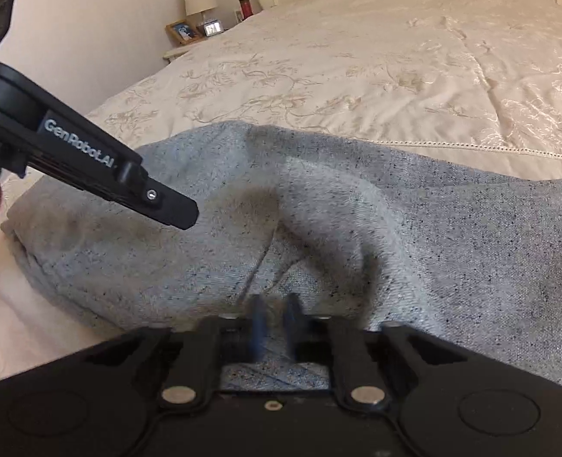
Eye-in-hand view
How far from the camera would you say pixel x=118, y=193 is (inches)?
The depth is 4.9 in.
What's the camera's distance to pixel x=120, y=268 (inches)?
The camera is 8.3 in from pixel x=120, y=268.
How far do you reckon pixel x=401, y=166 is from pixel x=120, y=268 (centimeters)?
Around 21.9 cm.
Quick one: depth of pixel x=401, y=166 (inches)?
That's 8.9 in.
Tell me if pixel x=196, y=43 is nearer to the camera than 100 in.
yes
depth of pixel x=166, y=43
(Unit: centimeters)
Roughly 174.4 cm.
